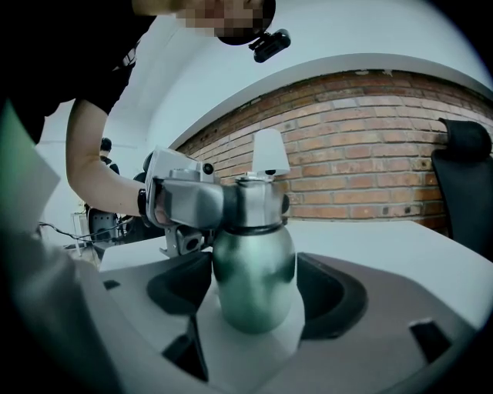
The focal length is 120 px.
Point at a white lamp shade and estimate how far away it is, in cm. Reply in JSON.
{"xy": [269, 152], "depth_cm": 41.5}
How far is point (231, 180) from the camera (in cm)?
73.5
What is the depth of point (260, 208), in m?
0.072
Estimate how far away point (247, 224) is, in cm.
7.3
